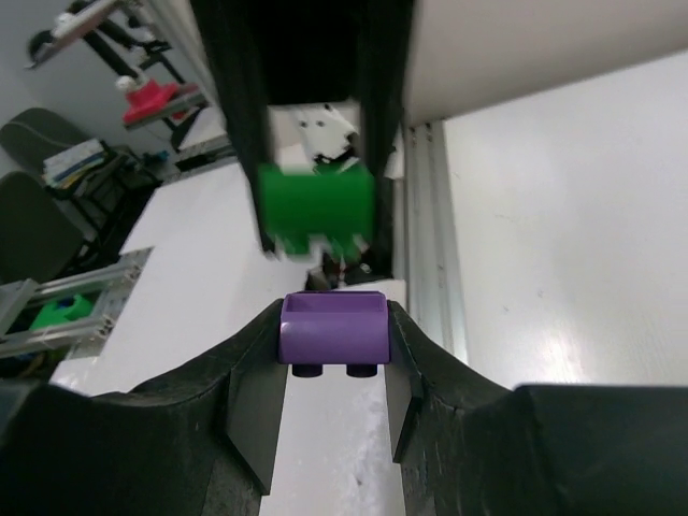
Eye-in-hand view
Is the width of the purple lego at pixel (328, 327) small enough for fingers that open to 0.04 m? yes
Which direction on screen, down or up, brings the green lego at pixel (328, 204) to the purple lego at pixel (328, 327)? down
